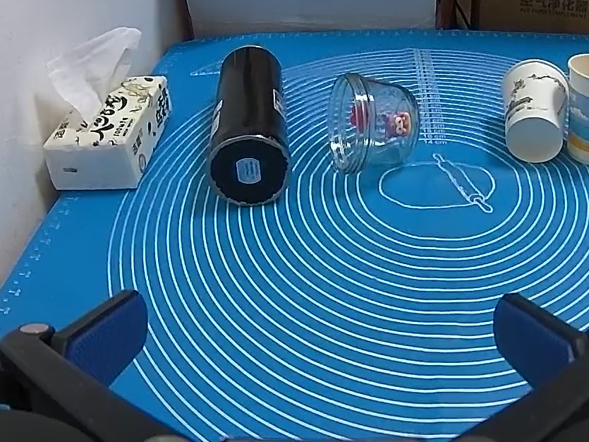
Turn the picture upside down. Is the black cylindrical cup located at [249, 164] now to the right or left of the white paper cup located at [535, 87]? -> right
Starting a slow downward pan at the top of the picture, which would a viewer see before the other: the white paper cup located at [535, 87] or the black cylindrical cup located at [249, 164]? -> the white paper cup
If the black cylindrical cup located at [249, 164] is tapped gently on its right side as the camera sees it, so it shifts a bit, are the white paper cup located at [535, 87] and the black cylindrical cup located at [249, 164] further apart or closer together afterwards? -> further apart
